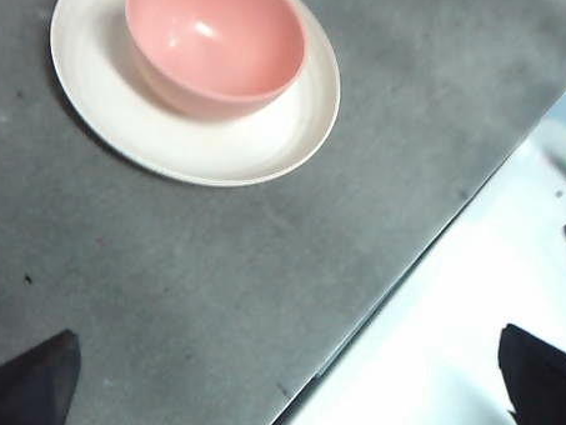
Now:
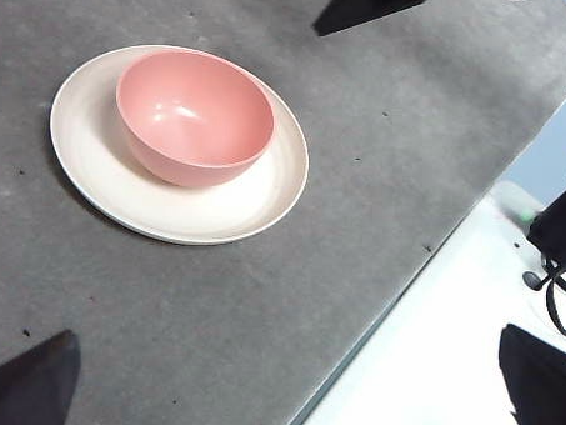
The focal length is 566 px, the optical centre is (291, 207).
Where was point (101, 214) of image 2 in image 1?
[109, 147]
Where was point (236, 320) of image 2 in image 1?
[255, 270]
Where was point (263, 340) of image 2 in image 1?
[282, 292]
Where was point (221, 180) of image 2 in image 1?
[243, 113]
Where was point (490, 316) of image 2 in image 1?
[524, 272]
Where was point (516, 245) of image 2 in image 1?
[558, 194]
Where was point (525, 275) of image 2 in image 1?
[565, 228]
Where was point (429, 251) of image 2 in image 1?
[464, 198]
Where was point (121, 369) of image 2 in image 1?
[132, 321]
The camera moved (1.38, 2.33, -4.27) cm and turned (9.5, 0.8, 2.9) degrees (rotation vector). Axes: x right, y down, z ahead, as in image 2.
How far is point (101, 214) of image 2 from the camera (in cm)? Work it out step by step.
Same point in image 1: (109, 147)
Lens distortion: small
Without the rotation = (109, 147) rotated by (-9.5, -0.8, -2.9) degrees = (100, 251)
Shift in y = 251 - 214 = 37 px
Pixels from centre = 251 - 207 = 44 px
Depth = (focal length × move down - pixels from centre × move ahead) / shift = (566 × 2.33 - 44 × (-4.27)) / 37 = (1318.78 - (-187.88)) / 37 = 1506.66 / 37 = 40.7 cm
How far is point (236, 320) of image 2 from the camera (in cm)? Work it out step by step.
Same point in image 1: (255, 270)
Lens distortion: small
Without the rotation = (255, 270) rotated by (-9.5, -0.8, -2.9) degrees = (251, 370)
Shift in y = 370 - 320 = 50 px
Pixels from centre = 370 - 207 = 163 px
Depth = (focal length × move down - pixels from centre × move ahead) / shift = (566 × 2.33 - 163 × (-4.27)) / 50 = (1318.78 - (-696.01)) / 50 = 2014.79 / 50 = 40.3 cm
